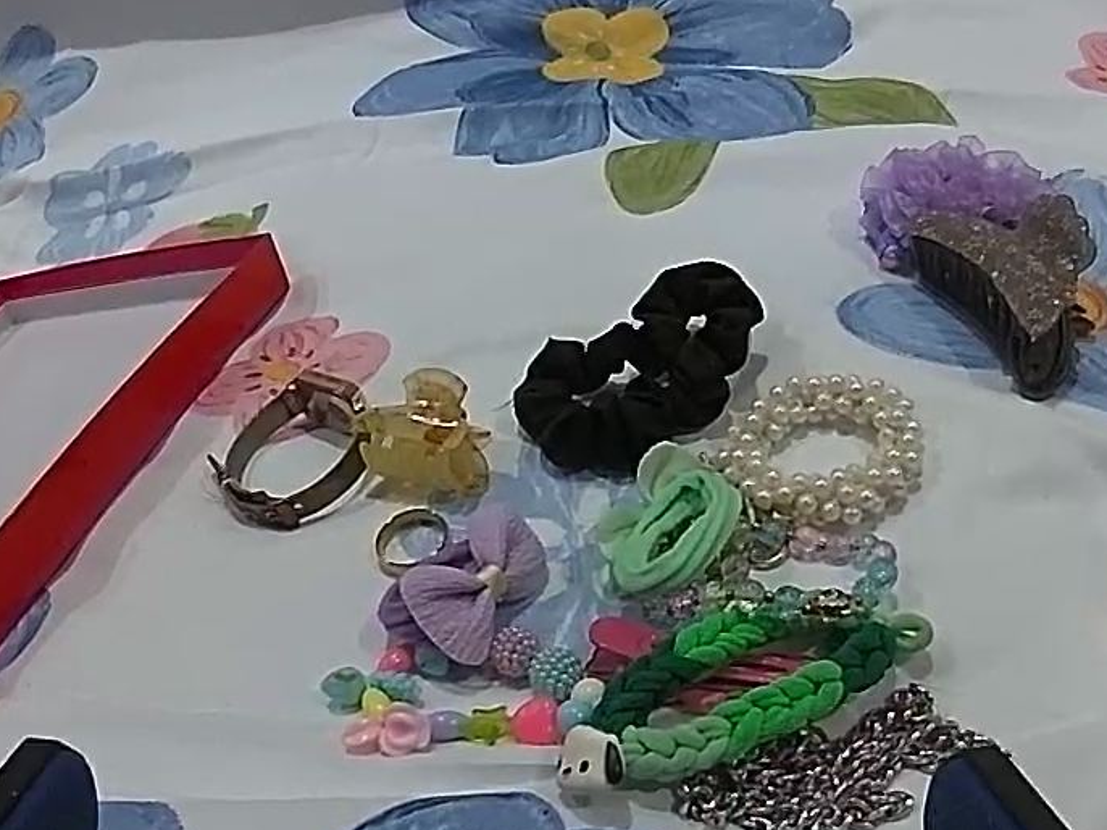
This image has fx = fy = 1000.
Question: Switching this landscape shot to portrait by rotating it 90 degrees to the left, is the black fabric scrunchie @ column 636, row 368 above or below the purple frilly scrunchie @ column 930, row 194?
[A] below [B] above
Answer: A

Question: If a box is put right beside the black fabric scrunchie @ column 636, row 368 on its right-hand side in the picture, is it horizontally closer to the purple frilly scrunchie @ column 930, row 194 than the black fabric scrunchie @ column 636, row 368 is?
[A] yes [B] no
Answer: A

